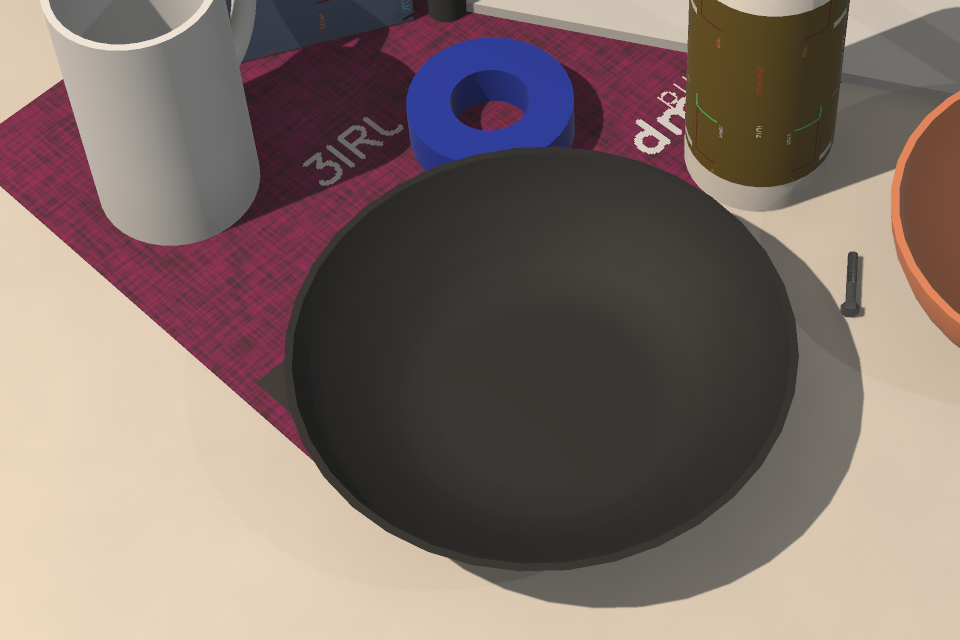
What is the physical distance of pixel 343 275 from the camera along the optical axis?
2.797 feet

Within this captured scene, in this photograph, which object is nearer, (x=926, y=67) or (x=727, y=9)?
(x=727, y=9)

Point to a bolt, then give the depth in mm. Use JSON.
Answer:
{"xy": [851, 283], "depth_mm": 870}

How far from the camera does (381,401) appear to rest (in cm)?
84.4

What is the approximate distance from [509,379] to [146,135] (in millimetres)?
163

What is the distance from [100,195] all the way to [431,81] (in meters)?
0.140

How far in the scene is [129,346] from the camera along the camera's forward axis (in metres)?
0.877

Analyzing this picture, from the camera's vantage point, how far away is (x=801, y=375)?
2.799 feet

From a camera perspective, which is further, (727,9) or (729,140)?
(729,140)

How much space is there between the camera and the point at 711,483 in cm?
80.1

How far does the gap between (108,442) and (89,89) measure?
0.131 metres

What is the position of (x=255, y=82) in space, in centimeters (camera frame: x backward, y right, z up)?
(-95.0, -9.3, 9.9)

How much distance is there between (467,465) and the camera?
83.2cm

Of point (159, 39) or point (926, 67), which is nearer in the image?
point (159, 39)

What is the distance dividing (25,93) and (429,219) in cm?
19.8

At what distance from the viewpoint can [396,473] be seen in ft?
2.700

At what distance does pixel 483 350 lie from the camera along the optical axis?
86.1 centimetres

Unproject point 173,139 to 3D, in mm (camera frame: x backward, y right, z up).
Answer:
(-852, -114, 67)
